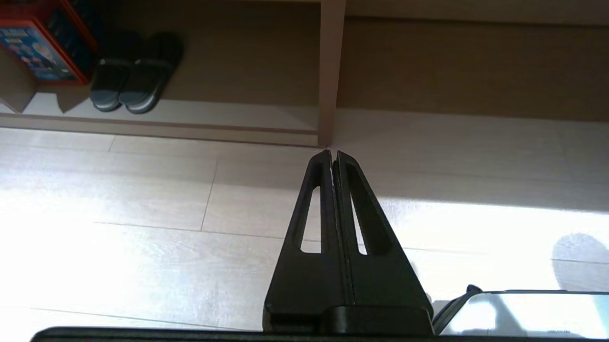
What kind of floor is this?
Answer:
A pale, wood-look plank floor.
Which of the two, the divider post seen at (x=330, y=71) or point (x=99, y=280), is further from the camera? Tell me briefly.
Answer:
Point (x=99, y=280).
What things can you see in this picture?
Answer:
I can see a pair of dark slippers, a red box with a colourful picture on it, an open wooden shelf unit, a pale floor, and the gripper's black fingers.
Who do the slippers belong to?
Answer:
The photo can't tell me who owns them.
